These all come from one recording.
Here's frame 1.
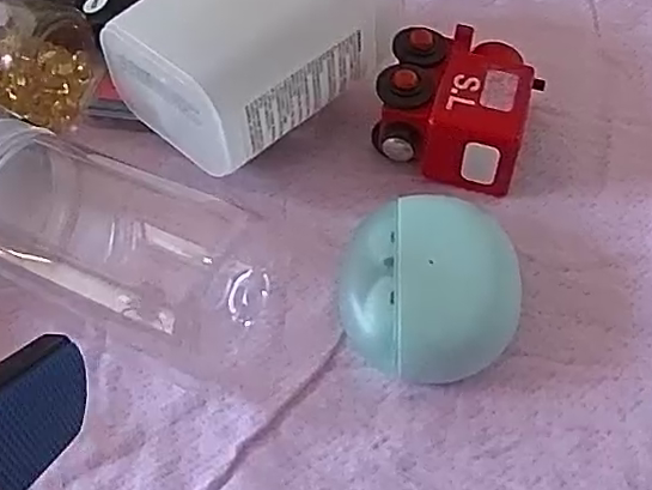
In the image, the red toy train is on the right.
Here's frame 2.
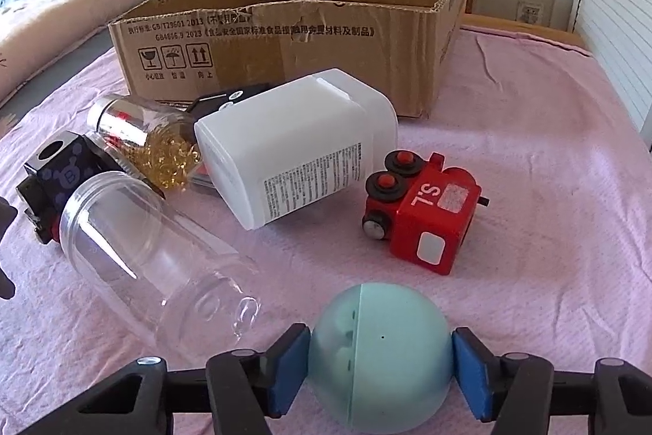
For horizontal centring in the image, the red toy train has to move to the left.
